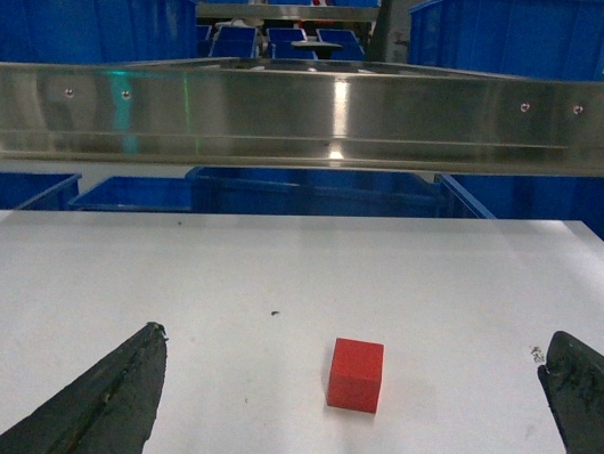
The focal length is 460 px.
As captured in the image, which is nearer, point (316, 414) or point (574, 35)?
point (316, 414)

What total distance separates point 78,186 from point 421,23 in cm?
115.0

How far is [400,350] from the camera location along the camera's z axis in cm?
37.1

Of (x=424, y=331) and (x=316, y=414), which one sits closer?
(x=316, y=414)

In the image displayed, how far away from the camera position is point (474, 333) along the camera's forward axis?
15.50 inches

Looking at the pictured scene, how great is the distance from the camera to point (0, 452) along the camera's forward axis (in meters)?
0.064

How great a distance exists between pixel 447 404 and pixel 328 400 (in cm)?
8.7

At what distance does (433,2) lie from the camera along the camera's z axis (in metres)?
1.016

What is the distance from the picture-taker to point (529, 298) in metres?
0.441

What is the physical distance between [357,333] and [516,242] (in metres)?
0.264

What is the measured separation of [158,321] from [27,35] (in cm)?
80.2

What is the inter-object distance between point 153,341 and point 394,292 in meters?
0.374

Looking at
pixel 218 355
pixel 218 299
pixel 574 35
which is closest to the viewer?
pixel 218 355

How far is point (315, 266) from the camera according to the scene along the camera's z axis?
1.557 feet

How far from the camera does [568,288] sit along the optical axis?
45.8 cm

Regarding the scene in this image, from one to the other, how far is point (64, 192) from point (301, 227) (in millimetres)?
1146

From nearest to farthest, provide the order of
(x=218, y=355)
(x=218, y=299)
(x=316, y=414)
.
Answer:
1. (x=316, y=414)
2. (x=218, y=355)
3. (x=218, y=299)

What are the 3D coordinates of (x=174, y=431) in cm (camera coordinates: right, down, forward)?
(-8.5, 13.7, 30.2)

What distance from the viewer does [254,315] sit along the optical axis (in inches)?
16.01

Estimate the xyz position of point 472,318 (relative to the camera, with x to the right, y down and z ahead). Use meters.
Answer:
(0.156, 0.084, 0.411)

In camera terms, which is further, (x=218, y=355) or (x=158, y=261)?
(x=158, y=261)

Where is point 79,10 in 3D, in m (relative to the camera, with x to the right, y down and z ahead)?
(-0.429, -0.416, 0.895)

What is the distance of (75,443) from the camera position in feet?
0.221
